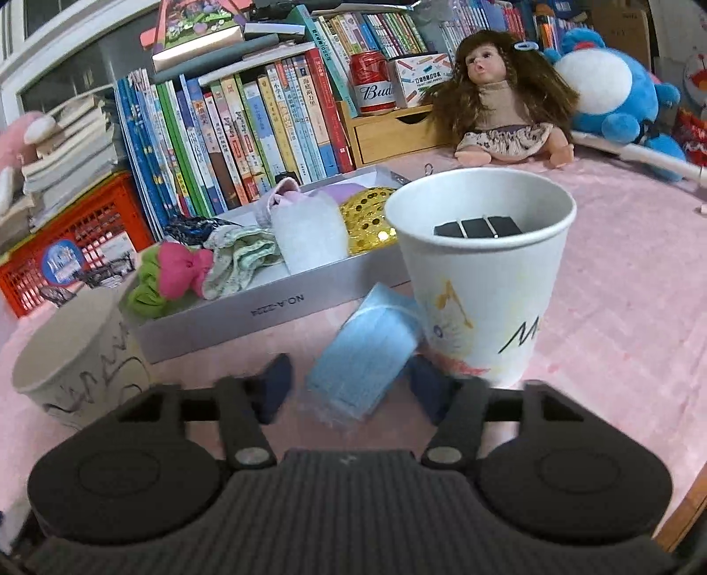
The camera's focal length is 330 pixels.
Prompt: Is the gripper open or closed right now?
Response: Open

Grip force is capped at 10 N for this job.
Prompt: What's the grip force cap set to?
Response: 10 N

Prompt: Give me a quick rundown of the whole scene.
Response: A gripper is over a table with a pink cover, facing a folded light blue item that looks like a packaged face mask, with paper cups on either side. Behind that is a shallow grey box of scrunchies and other fabric bits. Rows of books, a red Bud can, a long-haired doll and a blue plush toy fill the back.

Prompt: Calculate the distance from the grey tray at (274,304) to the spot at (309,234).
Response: Around 69mm, point to point.

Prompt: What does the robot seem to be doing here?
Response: It looks like it's about to pick up the light blue folded item in front of the jaws.

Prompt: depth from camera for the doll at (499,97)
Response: I'd say 397mm.

